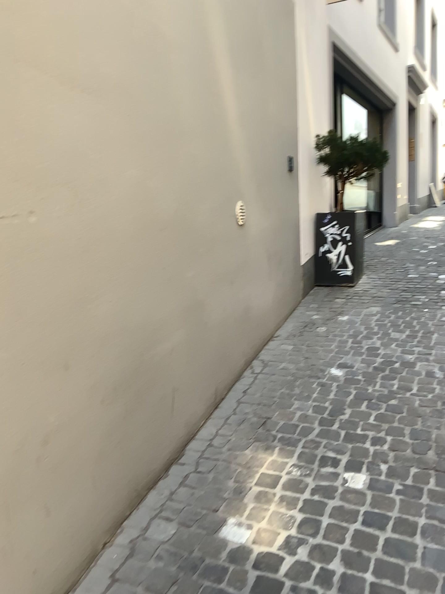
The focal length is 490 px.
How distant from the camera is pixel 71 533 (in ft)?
5.32

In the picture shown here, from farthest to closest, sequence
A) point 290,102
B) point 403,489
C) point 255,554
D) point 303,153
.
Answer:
point 303,153
point 290,102
point 403,489
point 255,554

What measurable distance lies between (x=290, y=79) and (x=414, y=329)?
2375 millimetres

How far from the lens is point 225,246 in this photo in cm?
290

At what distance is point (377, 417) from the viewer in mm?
2479

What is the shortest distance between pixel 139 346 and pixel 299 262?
2977 millimetres

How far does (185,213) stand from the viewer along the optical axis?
240 centimetres

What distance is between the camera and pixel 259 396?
111 inches

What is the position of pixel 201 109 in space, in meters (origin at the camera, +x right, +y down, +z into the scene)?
(-0.11, -0.97, 2.58)

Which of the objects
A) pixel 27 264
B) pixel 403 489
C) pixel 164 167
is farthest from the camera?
pixel 164 167

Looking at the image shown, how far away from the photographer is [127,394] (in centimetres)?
193

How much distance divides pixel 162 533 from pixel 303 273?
3449 millimetres

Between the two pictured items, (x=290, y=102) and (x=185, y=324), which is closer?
(x=185, y=324)

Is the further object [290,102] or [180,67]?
[290,102]

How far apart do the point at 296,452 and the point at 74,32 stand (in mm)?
1886

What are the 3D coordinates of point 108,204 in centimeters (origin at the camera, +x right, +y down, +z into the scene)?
(-42, -33, 180)

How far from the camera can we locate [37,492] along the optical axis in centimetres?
147

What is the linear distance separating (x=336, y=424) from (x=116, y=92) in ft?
5.91

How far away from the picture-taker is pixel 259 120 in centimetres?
351

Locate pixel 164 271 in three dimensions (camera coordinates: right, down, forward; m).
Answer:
(-0.26, -0.11, 2.20)

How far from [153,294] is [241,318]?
1.14 m

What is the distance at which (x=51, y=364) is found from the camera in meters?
1.52
